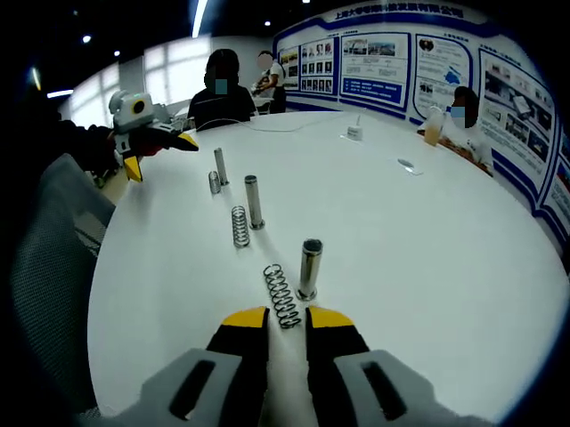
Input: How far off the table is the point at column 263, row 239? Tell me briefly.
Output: Its height is 0.0 centimeters.
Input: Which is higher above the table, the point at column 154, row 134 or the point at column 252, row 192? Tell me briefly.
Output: It's the point at column 154, row 134.
